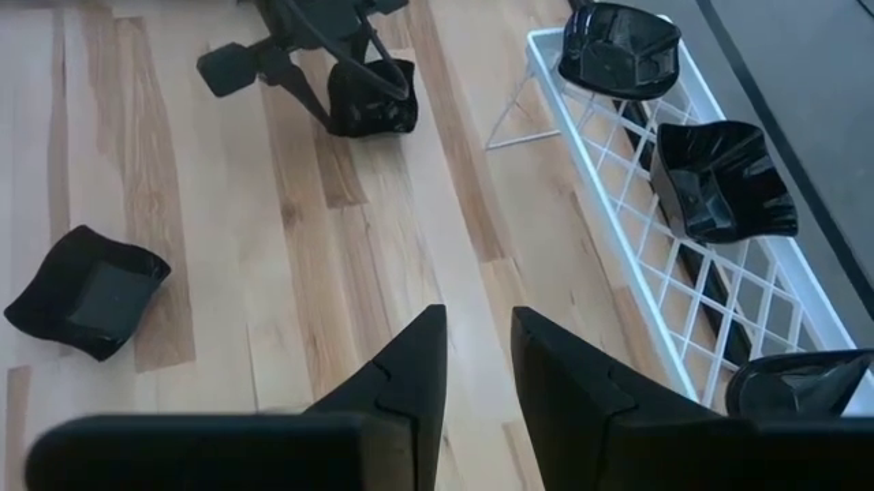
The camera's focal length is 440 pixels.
<question>If the image is split into two equal columns numbered 0 and 1 from the right, which holds the glossy black teardrop-shaped mini plate at (79, 304), column 1 or column 0?
1: column 0
2: column 1</question>
<answer>2</answer>
<question>Viewed in portrait after a clockwise quarter-turn, does the glossy black teardrop-shaped mini plate at (79, 304) lie toward the top or bottom?
1: top
2: bottom</question>
<answer>1</answer>
<question>To push the black dish at (620, 60) off the nearer of the photo's left and right edges, which side of it do I poke, right or left?
1: right
2: left</question>
<answer>2</answer>
